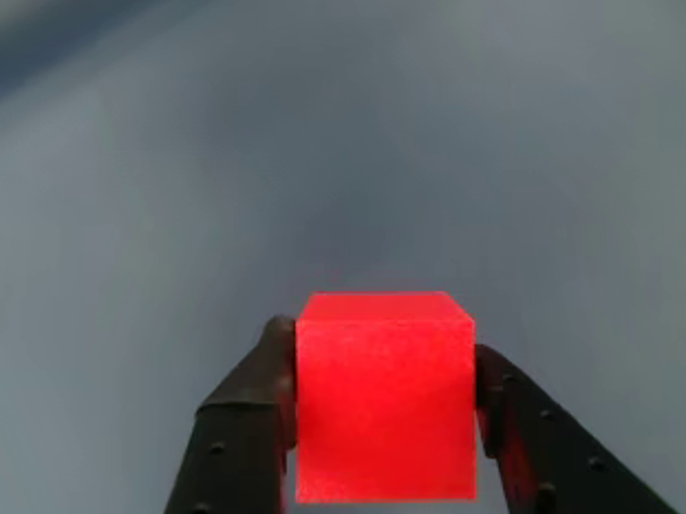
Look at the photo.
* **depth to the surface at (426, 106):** 23.6 centimeters
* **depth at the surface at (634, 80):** 23.8 centimeters
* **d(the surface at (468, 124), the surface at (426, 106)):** 2.1 centimeters
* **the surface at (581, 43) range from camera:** 23.7 centimeters
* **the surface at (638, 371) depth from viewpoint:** 23.8 centimeters
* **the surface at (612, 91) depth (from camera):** 23.8 centimeters
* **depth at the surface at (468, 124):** 23.6 centimeters
